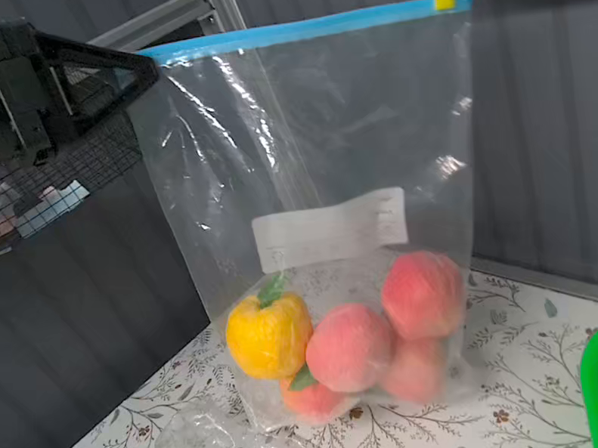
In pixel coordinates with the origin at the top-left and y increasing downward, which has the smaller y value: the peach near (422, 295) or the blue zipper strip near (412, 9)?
The blue zipper strip.

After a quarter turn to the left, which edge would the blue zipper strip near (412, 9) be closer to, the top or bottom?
Top.

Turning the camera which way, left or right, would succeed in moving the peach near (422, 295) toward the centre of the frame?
Right.

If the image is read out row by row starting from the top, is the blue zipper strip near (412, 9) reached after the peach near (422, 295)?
No.

